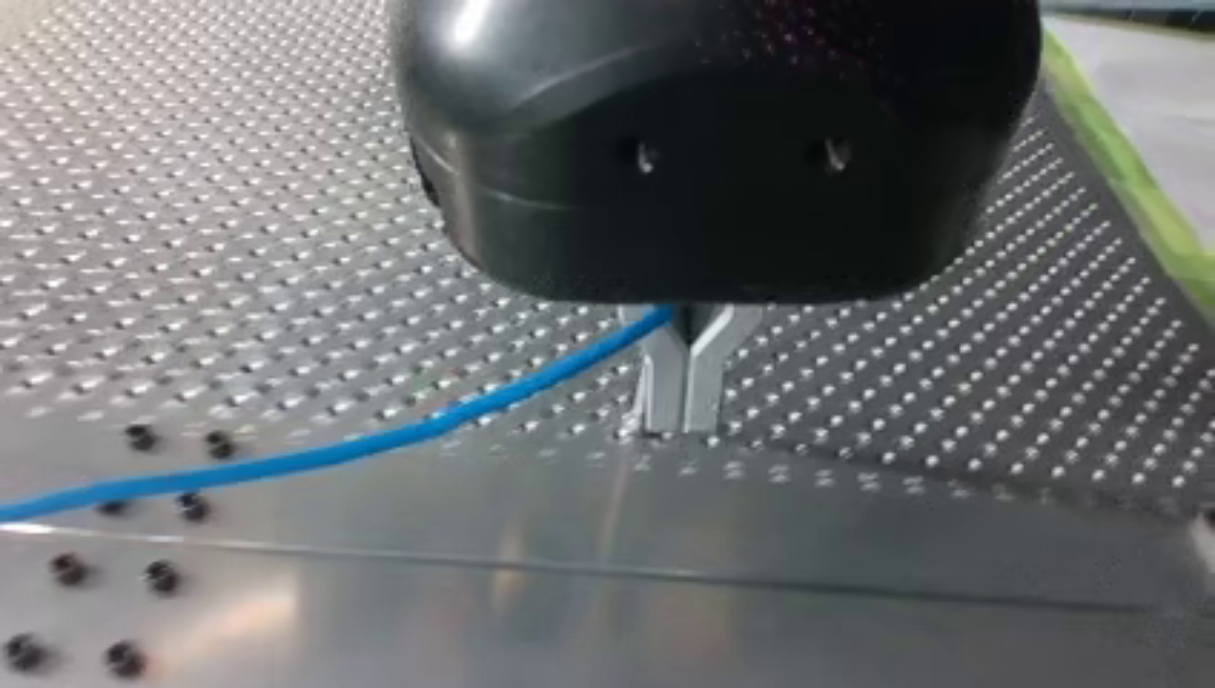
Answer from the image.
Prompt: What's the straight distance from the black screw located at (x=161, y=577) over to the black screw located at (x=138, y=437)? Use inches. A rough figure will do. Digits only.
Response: 3

